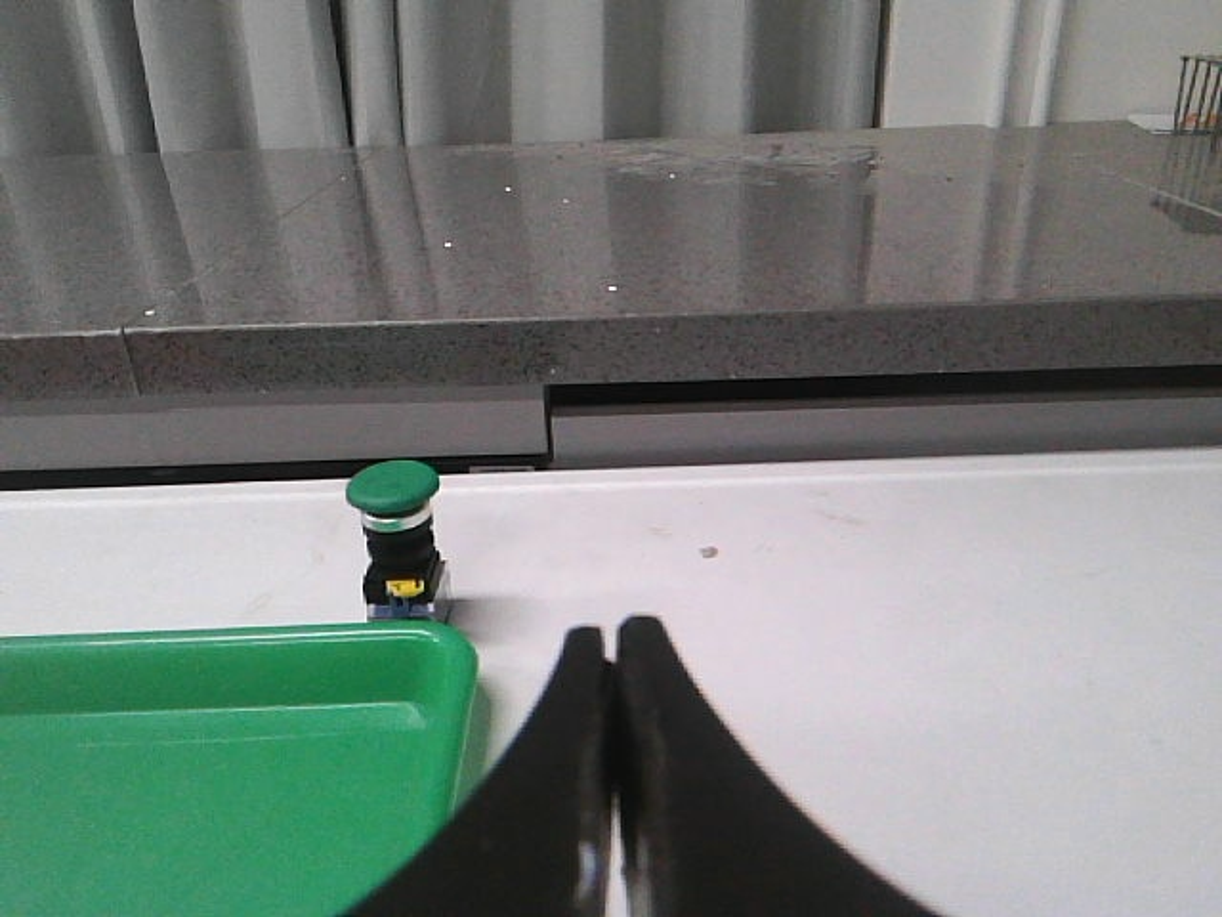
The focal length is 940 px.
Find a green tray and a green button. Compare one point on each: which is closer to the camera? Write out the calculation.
Green tray: at (260, 768), depth: about 35.7 cm
Green button: at (388, 488), depth: about 39.4 cm
Compare the depths: 35.7 < 39.4
Answer: green tray
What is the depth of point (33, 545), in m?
0.51
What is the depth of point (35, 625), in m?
0.45
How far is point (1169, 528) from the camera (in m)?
0.49
